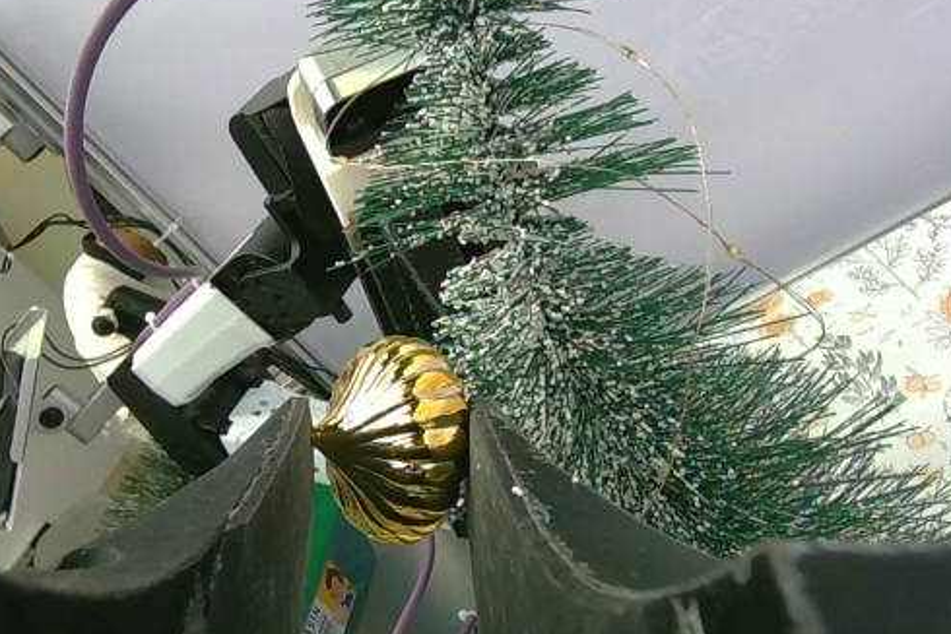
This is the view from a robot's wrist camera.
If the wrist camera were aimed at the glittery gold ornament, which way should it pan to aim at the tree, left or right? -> right
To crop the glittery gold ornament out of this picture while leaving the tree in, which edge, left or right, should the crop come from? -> left
